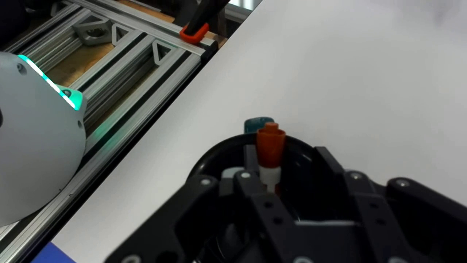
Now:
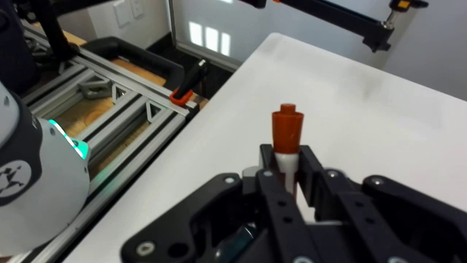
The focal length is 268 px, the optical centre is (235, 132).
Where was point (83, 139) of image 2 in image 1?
[78, 89]
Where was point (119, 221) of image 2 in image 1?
[122, 184]
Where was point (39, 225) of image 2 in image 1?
[18, 190]
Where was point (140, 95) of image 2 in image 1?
[145, 34]
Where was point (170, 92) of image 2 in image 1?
[181, 28]
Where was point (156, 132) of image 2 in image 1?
[165, 77]
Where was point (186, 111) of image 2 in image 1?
[202, 50]
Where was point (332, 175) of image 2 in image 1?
on the gripper
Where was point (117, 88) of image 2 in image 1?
[118, 28]
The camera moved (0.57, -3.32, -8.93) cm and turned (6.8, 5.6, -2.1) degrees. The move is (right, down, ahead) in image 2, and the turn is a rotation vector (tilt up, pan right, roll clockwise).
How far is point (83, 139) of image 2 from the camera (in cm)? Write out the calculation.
Match in image 1: (78, 89)
Lens distortion: small
With the camera's turn undone = (78, 89) rotated by (-6.8, -5.6, 2.1) degrees = (44, 113)
Shift in x = 44 − 83 = -39 px
Pixels from centre = 44 − 235 = -191 px
Depth = (focal length × move right − pixels from centre × move ahead) ÷ shift = (268 × 0.57 − (-191) × (-8.93)) ÷ (-39) = (152.76 − 1705.63) ÷ (-39) = -1552.87 ÷ (-39) = 39.8 cm
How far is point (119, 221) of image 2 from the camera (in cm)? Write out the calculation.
Match in image 1: (122, 184)
Lens distortion: small
With the camera's turn undone = (122, 184) rotated by (-6.8, -5.6, 2.1) degrees = (83, 216)
Shift in x = 83 − 119 = -36 px
Pixels from centre = 83 − 235 = -152 px
Depth = (focal length × move right − pixels from centre × move ahead) ÷ shift = (268 × 0.57 − (-152) × (-8.93)) ÷ (-36) = (152.76 − 1357.36) ÷ (-36) = -1204.6 ÷ (-36) = 33.5 cm
